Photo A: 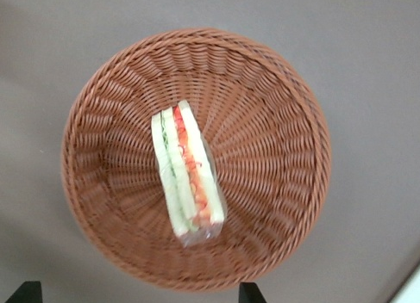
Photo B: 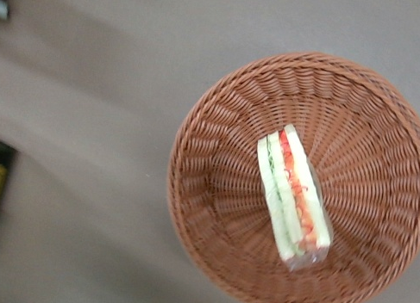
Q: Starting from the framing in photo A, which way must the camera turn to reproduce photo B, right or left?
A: Left.
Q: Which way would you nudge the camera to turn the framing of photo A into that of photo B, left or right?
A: Left.
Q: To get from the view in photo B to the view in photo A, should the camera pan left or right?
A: Right.
